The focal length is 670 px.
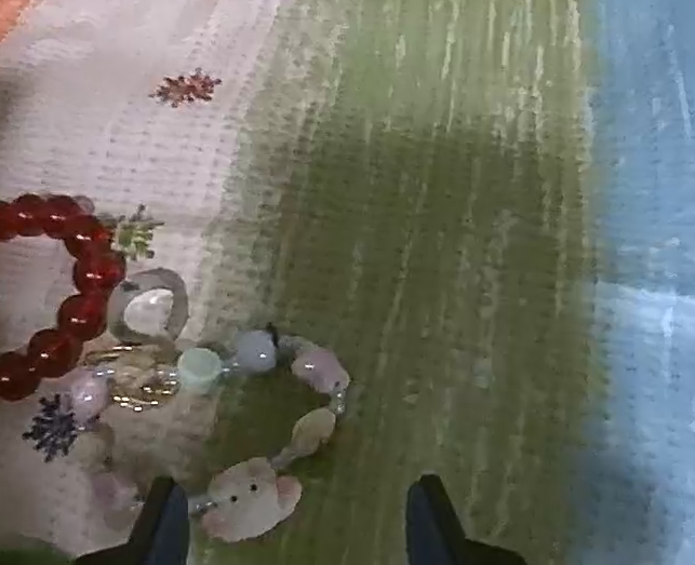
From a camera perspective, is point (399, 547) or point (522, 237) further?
point (522, 237)

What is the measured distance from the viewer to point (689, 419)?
0.15m

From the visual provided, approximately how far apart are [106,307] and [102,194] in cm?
4.1

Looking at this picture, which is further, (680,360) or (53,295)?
(53,295)

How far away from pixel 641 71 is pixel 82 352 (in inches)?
7.62

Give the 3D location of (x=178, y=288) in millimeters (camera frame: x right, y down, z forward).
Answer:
(-46, 1, 178)

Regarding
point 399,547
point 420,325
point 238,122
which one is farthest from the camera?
point 238,122

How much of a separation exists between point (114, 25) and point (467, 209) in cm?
15.7

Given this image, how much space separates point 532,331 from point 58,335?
126 millimetres

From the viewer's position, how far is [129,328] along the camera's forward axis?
0.570ft

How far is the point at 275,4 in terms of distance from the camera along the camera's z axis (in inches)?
9.00

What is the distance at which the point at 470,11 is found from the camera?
0.22 metres

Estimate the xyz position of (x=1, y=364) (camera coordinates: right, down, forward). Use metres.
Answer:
(-0.097, 0.022, 0.168)

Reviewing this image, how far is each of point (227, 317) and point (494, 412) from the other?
2.86 inches

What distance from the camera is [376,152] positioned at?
0.19m

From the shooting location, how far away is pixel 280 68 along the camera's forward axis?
0.698 feet

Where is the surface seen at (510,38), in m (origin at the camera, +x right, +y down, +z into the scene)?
(0.055, -0.083, 0.209)

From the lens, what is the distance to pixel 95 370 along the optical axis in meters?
0.17

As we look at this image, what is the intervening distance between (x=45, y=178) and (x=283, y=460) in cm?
12.5

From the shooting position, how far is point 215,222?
187mm

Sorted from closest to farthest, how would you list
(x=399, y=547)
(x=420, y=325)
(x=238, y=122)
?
(x=399, y=547)
(x=420, y=325)
(x=238, y=122)

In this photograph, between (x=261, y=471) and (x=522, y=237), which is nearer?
(x=261, y=471)

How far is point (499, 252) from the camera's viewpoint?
173mm
